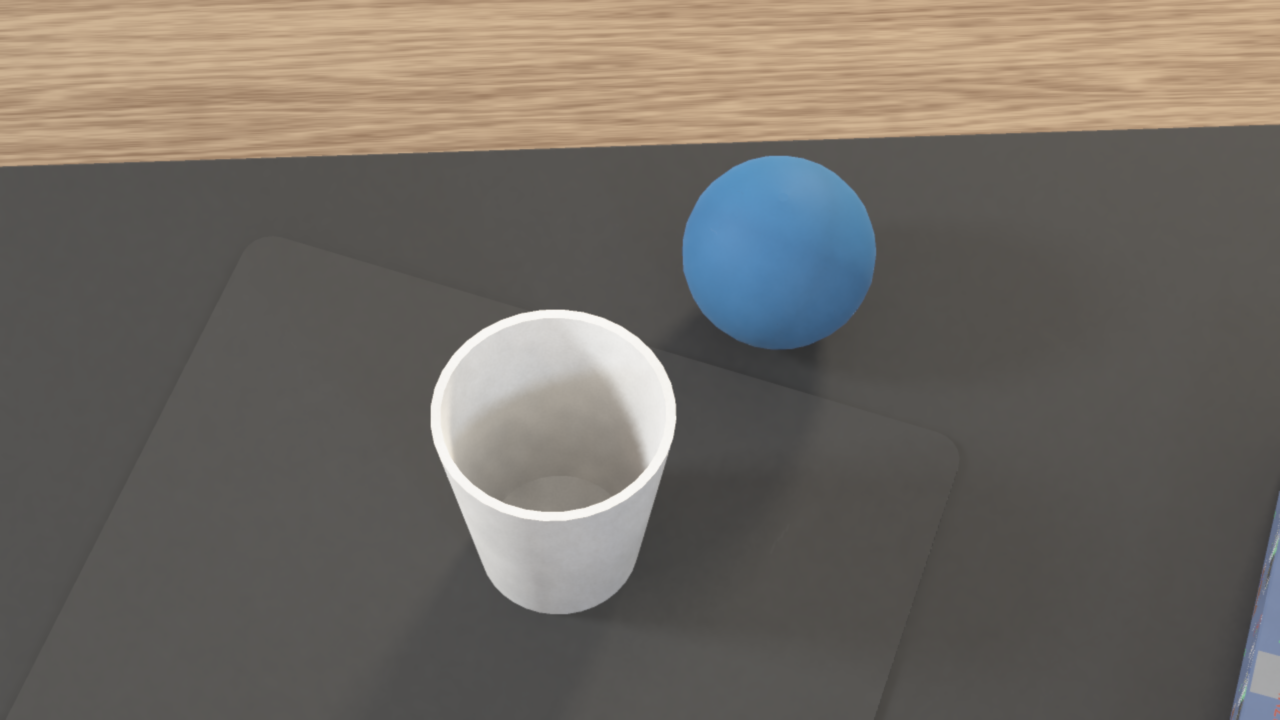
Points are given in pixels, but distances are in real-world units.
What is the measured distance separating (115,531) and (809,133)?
1169 millimetres

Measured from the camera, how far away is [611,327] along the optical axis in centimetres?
90.9

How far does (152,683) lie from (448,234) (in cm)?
20.0

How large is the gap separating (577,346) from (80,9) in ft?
4.272

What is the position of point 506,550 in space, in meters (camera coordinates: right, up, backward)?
(-0.042, -0.060, -0.907)

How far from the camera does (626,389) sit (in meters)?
0.924

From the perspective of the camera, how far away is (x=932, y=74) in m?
2.104

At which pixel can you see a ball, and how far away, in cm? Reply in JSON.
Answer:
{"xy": [779, 252], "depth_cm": 95.6}

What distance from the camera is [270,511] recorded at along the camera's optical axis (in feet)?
3.188

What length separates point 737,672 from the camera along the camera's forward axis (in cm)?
94.1

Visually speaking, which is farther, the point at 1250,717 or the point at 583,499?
the point at 583,499

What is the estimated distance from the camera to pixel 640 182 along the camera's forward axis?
3.432 feet

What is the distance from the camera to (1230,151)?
1.054 m

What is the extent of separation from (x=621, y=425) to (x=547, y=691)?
3.55 inches

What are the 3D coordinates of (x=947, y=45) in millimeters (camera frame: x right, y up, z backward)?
(227, 232, -2118)

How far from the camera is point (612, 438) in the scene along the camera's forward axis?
37.33 inches

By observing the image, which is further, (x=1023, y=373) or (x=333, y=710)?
(x=1023, y=373)
